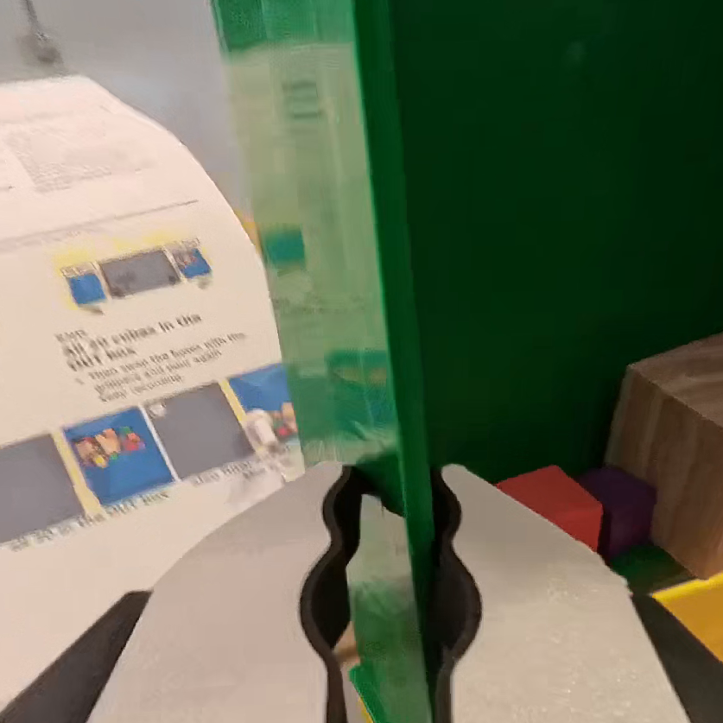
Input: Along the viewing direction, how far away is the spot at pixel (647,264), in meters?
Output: 0.218
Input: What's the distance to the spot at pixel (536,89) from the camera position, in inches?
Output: 7.5
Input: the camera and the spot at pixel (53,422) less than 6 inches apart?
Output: nope
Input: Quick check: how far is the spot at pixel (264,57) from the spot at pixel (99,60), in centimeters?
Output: 470.2
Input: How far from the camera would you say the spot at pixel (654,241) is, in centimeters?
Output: 21.7
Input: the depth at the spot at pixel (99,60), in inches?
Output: 172.1
